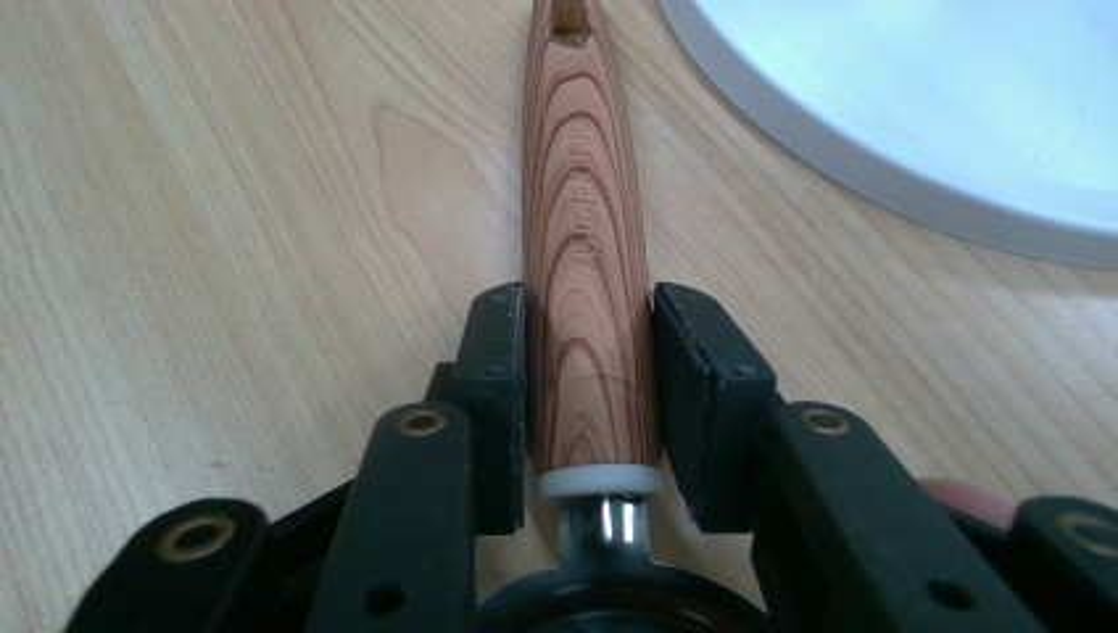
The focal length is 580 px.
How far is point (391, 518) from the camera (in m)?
0.06
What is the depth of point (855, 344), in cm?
11.5
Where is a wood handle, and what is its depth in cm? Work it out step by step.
Position in the image: (584, 230)
Edge pixels: (527, 236), (642, 231)
Size in the image = √((642 − 527)² + (236 − 231)²) = 115 px
Physical size ≈ 2.0 cm
Distance from the camera = focal length × physical size ÷ size in the image = 580 × 2.0 ÷ 115 = 10.1 cm
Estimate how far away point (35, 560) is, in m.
0.10
